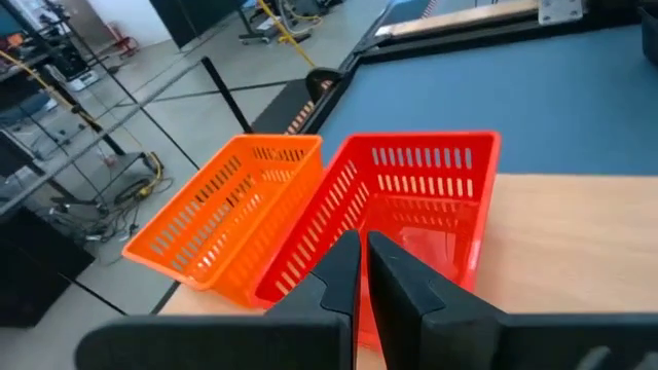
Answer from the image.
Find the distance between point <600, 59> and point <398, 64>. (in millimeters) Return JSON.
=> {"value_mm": 278}
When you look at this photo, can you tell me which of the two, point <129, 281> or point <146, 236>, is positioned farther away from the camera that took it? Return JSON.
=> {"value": "point <129, 281>"}
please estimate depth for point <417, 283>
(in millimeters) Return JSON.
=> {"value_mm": 68}
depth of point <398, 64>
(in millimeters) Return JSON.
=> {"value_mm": 566}
